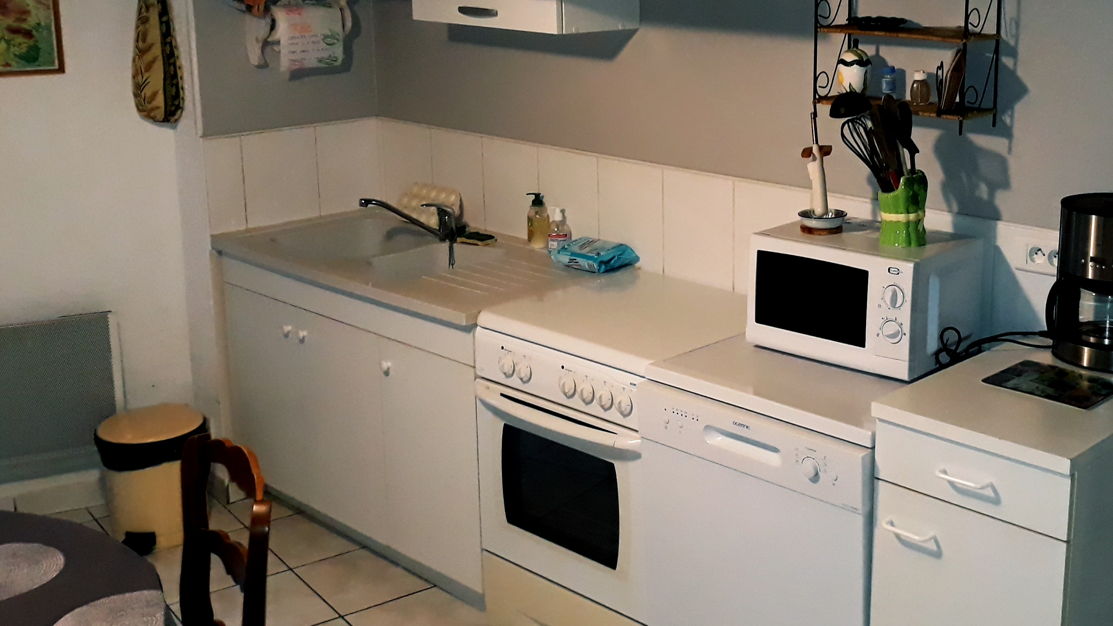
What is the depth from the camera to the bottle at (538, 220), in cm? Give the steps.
Edge pixels: (538, 191), (537, 249)
Actual size parallel to the image plane ~ 17.0 cm
Size in pixels = sqrt((538 - 537)**2 + (249 - 191)**2) = 58 px
Focal length ~ 1300 px
Distance = focal length * actual size / size in pixels = 1300 * 17.0 / 58 = 381.0 cm
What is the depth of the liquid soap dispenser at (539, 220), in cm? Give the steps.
Edge pixels: (538, 191), (538, 249)
Actual size parallel to the image plane ~ 17.1 cm
Size in pixels = 249 - 191 = 58 px
Distance = focal length * actual size / size in pixels = 1300 * 17.1 / 58 = 383.3 cm
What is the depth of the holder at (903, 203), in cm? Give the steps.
Edge pixels: (908, 171), (906, 247)
Actual size parallel to the image plane ~ 16.7 cm
Size in pixels = sqrt((908 - 906)**2 + (247 - 171)**2) = 76 px
Distance = focal length * actual size / size in pixels = 1300 * 16.7 / 76 = 285.7 cm
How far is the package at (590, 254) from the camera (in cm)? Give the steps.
Edge pixels: (554, 250), (636, 263)
Actual size parallel to the image plane ~ 23.6 cm
Size in pixels = sqrt((636 - 554)**2 + (263 - 250)**2) = 83 px
Distance = focal length * actual size / size in pixels = 1300 * 23.6 / 83 = 369.6 cm
